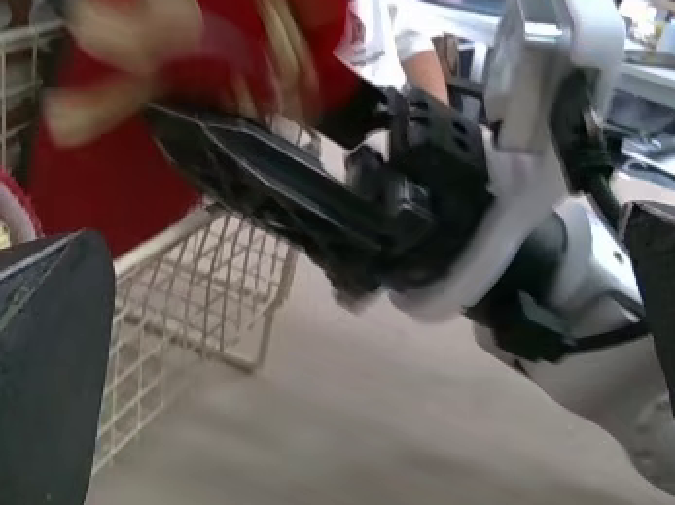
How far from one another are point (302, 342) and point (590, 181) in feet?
0.595

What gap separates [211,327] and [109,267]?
243 mm

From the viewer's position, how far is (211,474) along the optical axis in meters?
0.266

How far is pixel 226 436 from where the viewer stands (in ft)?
0.936

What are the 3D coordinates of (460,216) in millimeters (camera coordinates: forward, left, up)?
(216, -34, 11)

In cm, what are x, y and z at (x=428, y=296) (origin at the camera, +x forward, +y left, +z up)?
(22.7, -2.6, -1.2)

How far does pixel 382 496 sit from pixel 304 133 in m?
0.133

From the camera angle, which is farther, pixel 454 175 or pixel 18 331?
pixel 454 175

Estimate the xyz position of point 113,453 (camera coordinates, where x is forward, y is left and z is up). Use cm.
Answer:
(26.2, 7.5, -6.7)

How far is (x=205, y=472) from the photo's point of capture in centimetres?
26.7

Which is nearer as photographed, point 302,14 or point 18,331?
point 18,331

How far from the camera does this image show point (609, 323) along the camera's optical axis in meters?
0.241

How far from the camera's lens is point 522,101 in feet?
0.638

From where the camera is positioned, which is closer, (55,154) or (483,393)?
(55,154)

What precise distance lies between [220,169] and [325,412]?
13.7 centimetres

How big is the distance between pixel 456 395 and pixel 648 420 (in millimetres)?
95

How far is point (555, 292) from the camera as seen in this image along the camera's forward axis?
0.789ft

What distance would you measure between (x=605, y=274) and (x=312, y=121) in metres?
0.101

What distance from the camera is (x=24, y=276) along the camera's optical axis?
0.075 metres

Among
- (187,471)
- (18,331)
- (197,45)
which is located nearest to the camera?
(18,331)

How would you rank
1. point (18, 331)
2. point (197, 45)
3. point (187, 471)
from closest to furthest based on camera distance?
1. point (18, 331)
2. point (197, 45)
3. point (187, 471)

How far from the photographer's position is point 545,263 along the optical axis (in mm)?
236

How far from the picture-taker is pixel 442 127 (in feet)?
0.715
